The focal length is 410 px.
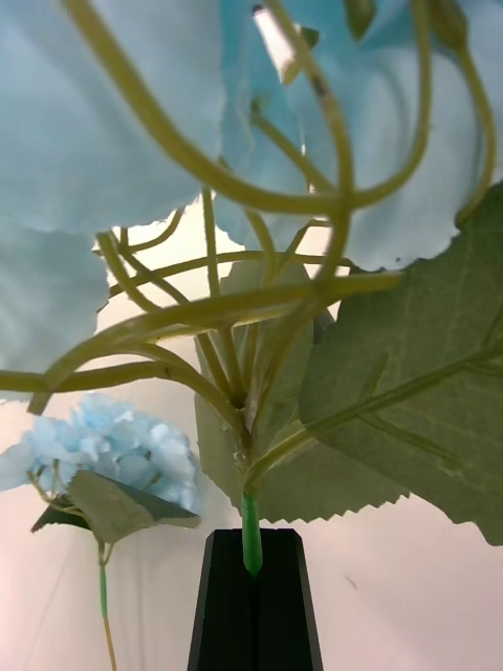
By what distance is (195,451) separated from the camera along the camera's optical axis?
31.3cm

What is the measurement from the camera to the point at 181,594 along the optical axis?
29.0 centimetres

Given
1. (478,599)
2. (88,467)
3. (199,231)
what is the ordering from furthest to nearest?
1. (199,231)
2. (88,467)
3. (478,599)

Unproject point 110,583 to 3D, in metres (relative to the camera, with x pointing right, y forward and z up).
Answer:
(-0.113, 0.340, -0.206)

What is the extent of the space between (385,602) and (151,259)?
34.0cm

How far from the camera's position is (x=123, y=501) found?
26.8cm

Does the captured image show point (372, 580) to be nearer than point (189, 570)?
Yes

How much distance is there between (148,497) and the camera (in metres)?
0.241

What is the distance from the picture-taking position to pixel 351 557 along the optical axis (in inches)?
8.80

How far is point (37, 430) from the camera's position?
0.271m

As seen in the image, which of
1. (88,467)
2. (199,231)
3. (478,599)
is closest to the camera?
(478,599)

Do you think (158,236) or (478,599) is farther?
(158,236)

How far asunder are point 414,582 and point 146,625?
21.1cm

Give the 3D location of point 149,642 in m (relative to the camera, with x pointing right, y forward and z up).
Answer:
(-0.071, 0.299, -0.224)

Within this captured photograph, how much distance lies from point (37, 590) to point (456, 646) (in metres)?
0.390

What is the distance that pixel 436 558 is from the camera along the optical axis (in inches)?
7.79

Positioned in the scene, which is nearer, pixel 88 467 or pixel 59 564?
pixel 88 467

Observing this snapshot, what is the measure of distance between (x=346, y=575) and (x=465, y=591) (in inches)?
2.35

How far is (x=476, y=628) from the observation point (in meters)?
0.182

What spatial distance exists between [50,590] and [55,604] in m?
0.015

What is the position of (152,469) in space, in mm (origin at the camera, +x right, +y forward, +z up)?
(-64, 280, -90)

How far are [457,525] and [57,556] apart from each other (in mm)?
372

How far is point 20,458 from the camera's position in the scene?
0.278 metres
